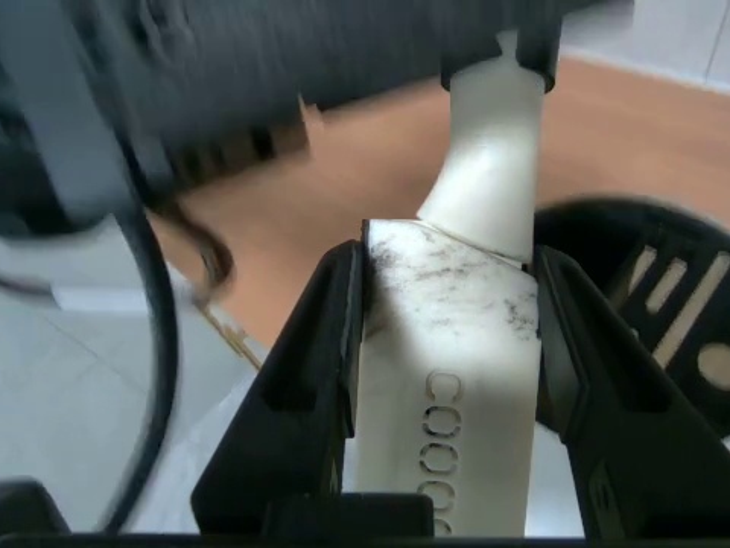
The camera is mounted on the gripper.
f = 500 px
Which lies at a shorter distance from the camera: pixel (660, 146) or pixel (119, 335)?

pixel (660, 146)

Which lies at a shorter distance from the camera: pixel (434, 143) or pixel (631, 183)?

pixel (631, 183)

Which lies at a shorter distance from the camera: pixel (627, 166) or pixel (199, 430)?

pixel (627, 166)

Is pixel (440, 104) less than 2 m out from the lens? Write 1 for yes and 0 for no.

1

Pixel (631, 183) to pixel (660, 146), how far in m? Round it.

about 0.09 m

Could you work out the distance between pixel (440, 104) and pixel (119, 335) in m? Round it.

about 0.79 m

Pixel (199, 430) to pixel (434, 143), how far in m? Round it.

about 1.00 m

